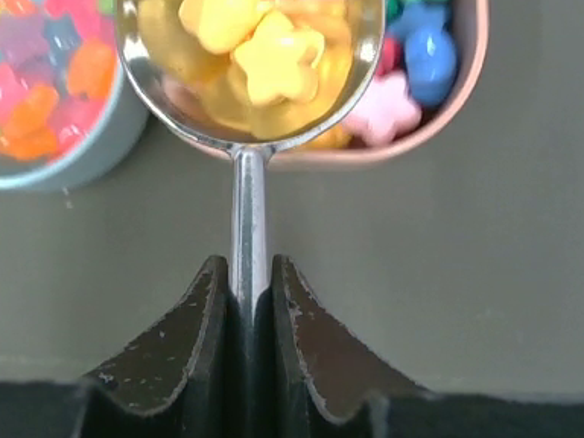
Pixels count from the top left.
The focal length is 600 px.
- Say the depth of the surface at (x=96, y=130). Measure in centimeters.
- 16.6 centimeters
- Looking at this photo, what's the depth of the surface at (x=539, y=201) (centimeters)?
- 20.4 centimeters
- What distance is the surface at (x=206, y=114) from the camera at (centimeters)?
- 12.3 centimeters
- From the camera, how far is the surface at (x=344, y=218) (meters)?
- 0.205 meters
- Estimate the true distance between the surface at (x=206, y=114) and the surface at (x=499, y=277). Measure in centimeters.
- 12.6 centimeters
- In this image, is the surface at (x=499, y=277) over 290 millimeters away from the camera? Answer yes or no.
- no
